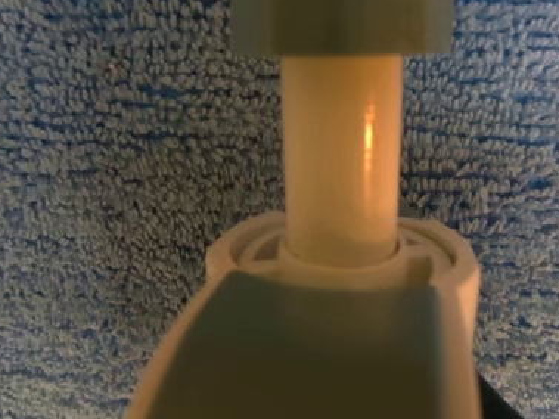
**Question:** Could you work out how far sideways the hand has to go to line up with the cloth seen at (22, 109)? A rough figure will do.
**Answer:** For the cloth seen at (22, 109): 0.05 m left.

